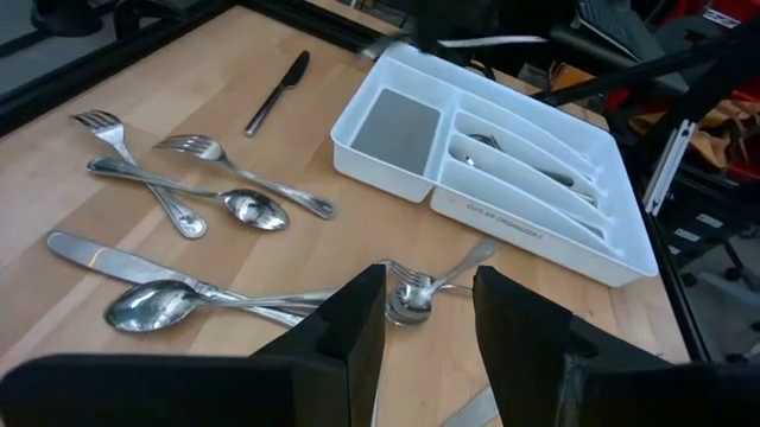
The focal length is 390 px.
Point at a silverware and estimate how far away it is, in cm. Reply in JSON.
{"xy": [101, 122], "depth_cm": 35.9}
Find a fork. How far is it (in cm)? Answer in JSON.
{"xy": [198, 146], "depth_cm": 37.3}
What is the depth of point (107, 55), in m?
0.43
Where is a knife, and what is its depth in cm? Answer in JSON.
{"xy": [293, 75], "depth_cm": 52.9}
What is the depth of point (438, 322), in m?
0.34
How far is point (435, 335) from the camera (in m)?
0.33
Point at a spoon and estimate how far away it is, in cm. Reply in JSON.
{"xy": [257, 211], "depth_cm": 35.6}
